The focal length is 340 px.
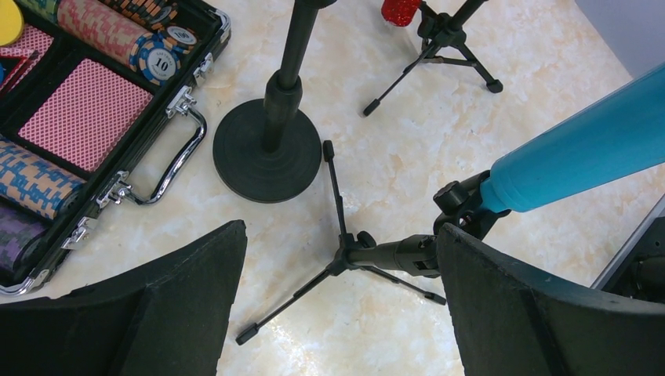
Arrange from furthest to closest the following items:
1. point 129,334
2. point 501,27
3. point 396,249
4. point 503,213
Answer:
point 501,27, point 396,249, point 503,213, point 129,334

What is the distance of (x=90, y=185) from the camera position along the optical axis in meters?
0.269

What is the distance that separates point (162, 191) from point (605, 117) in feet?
1.071

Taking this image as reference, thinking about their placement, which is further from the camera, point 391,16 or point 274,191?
point 391,16

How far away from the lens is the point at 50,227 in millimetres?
260

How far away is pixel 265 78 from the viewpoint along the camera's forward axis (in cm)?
37.0

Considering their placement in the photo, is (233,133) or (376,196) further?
(376,196)

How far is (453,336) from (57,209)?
389mm

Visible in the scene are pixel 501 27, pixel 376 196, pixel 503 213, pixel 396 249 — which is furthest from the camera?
pixel 501 27

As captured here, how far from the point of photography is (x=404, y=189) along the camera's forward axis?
1.271 feet

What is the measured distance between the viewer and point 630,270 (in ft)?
1.430

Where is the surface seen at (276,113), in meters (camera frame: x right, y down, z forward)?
(-0.042, -0.052, 0.234)

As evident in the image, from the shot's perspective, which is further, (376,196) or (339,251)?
(376,196)

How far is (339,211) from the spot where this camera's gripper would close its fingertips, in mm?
194

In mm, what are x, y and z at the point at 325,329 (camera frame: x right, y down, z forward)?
(-13, 140, 334)

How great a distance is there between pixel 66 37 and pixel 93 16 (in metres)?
0.038

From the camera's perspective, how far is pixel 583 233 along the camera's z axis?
44.2cm

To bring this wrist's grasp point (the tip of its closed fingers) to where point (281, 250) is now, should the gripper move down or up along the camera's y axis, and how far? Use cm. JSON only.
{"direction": "down", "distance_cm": 4.3}

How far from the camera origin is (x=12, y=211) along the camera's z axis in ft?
0.839

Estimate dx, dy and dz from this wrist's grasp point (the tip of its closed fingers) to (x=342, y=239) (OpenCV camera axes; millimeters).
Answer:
(4, 30, 180)

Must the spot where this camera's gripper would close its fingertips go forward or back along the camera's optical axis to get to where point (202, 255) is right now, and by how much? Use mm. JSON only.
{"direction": "back", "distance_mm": 45}

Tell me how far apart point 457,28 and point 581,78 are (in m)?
0.275

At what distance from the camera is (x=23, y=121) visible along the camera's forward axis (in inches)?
11.26

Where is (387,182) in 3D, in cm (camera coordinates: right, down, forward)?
(5.5, -0.7, 38.4)

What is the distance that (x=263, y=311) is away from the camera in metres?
0.323

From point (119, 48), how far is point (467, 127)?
383 millimetres

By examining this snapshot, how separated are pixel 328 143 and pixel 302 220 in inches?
3.41
